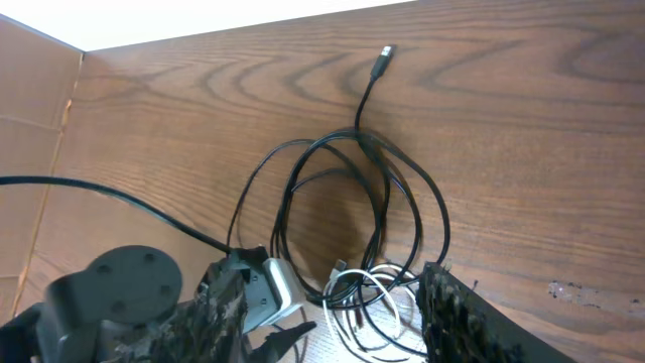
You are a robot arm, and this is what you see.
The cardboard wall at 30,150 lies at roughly 809 mm from the camera.
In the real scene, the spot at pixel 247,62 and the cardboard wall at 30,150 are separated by 671 mm, point to point.
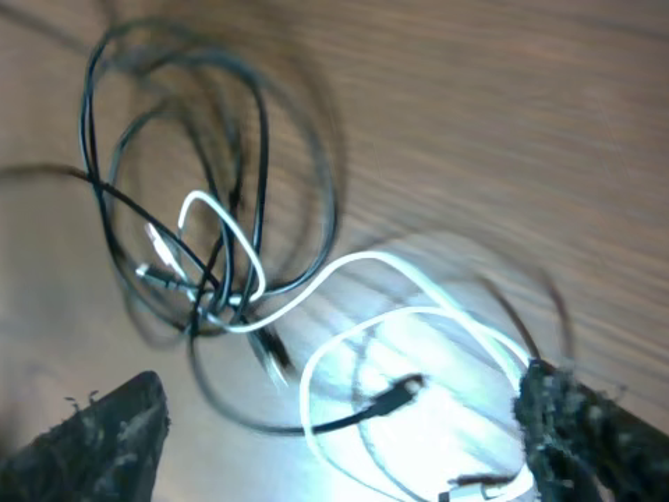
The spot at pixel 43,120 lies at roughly 401 mm from the camera.
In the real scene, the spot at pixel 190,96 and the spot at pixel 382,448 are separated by 253 mm, point to point.
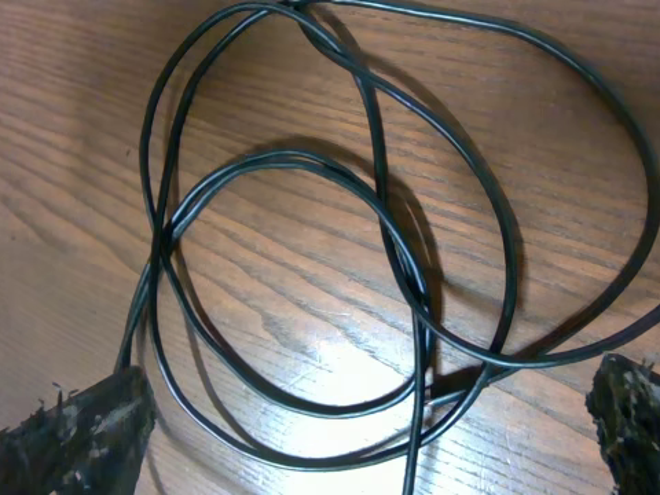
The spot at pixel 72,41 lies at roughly 280 mm from the camera.
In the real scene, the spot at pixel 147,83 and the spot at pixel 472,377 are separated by 233 mm, point to point.
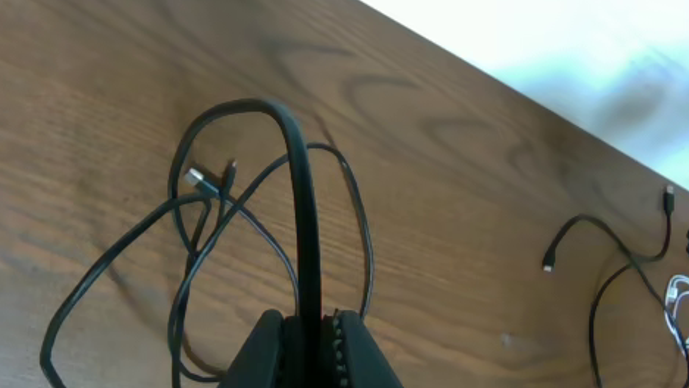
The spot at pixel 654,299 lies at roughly 720 mm from the camera.
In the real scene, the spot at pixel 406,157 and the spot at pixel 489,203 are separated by 129 mm, point to point.
